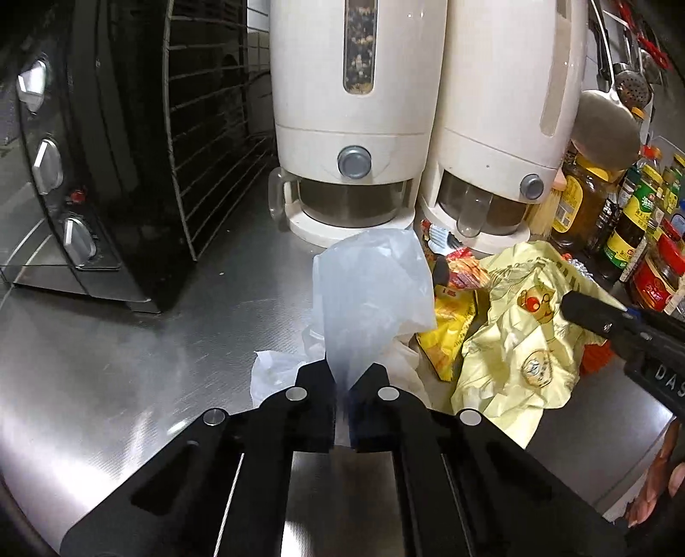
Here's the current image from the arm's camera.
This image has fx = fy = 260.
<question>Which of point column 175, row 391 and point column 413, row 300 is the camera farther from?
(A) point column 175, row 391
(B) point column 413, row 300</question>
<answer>(A)</answer>
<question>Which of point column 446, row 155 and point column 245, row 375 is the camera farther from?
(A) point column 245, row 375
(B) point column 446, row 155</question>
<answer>(B)</answer>
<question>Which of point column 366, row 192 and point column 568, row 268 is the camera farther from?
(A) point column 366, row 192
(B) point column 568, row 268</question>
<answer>(A)</answer>
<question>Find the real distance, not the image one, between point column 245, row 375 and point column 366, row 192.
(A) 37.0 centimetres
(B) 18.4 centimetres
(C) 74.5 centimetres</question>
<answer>(B)</answer>
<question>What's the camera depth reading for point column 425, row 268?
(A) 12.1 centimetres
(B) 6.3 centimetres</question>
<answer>(A)</answer>
